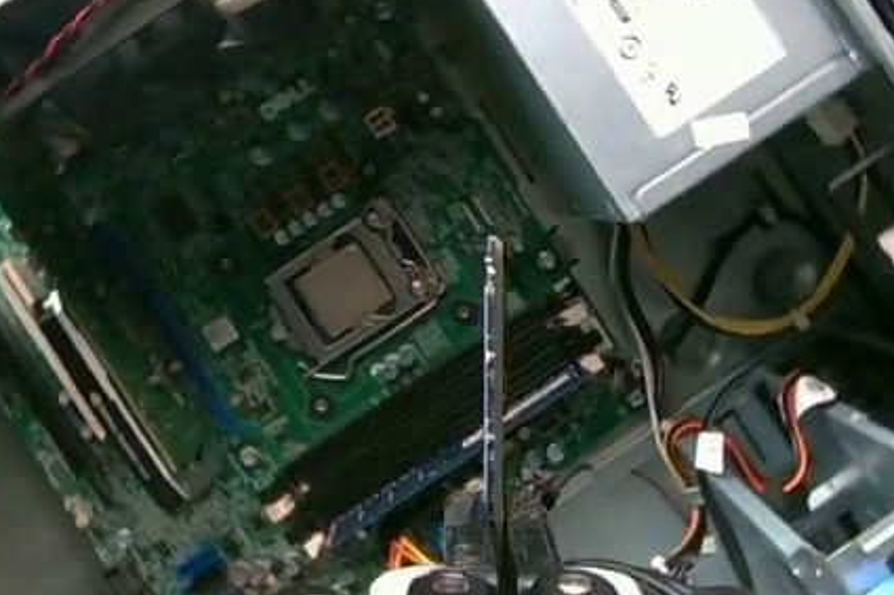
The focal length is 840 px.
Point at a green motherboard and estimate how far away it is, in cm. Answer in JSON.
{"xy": [224, 295], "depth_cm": 36.7}
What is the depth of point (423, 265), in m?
0.365
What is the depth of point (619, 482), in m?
0.382
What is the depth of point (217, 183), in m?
0.367
